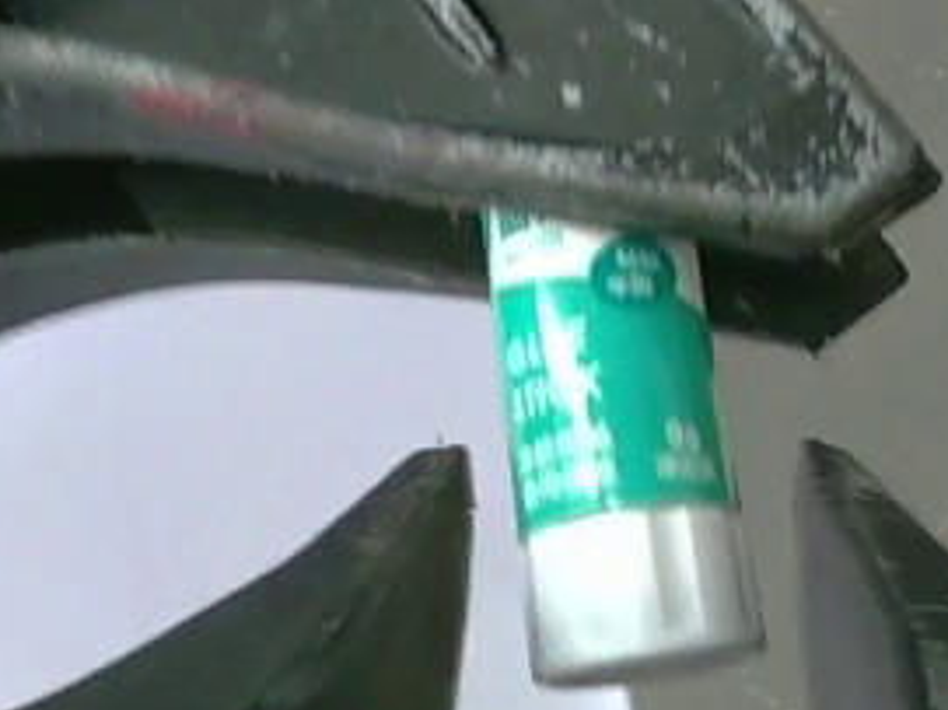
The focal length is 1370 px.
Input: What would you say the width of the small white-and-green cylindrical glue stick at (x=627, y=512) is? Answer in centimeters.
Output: 1.8 cm.
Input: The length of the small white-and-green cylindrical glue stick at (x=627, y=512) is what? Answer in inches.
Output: 1.5 in.
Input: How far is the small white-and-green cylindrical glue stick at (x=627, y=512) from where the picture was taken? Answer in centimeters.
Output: 11.0 cm.
